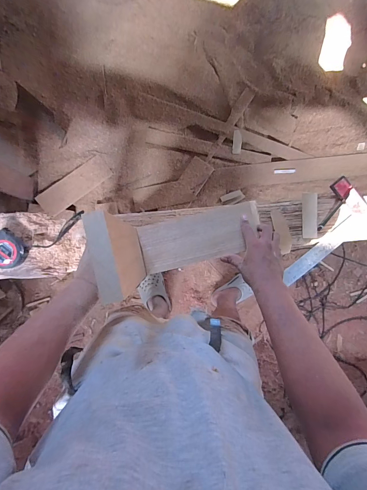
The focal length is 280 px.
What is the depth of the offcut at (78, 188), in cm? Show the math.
Edge pixels: (41, 209), (107, 163)
Physical span ≈ 35.9 cm
Apparent span = sqrt((107 - 41)^2 + (209 - 163)^2) = 80 px
Depth = focal length * physical span / apparent span = 280 * 35.9 / 80 = 125.7 cm
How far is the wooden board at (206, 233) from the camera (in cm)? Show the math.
Edge pixels: (141, 251), (259, 221)
Physical span ≈ 27.8 cm
Apparent span = sqrt((259 - 141)^2 + (251 - 221)^2) = 122 px
Depth = focal length * physical span / apparent span = 280 * 27.8 / 122 = 63.8 cm
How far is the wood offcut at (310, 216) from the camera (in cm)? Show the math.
Edge pixels: (309, 192), (309, 239)
Physical span ≈ 11.3 cm
Apparent span = 239 - 192 = 47 px
Depth = focal length * physical span / apparent span = 280 * 11.3 / 47 = 67.3 cm
